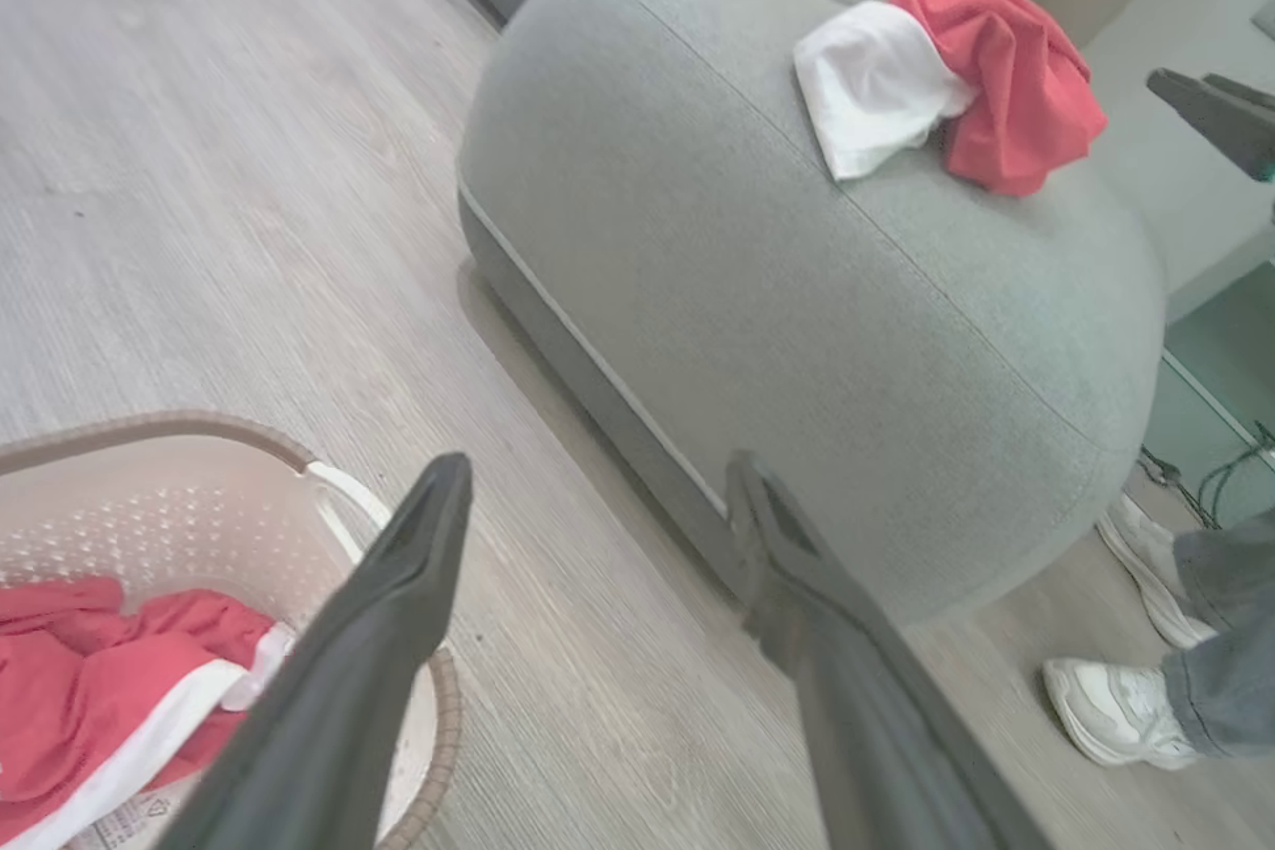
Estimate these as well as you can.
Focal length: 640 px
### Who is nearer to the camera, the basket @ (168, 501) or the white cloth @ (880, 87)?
basket

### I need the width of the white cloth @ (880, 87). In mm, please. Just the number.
86

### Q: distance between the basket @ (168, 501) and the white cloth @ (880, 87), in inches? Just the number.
19

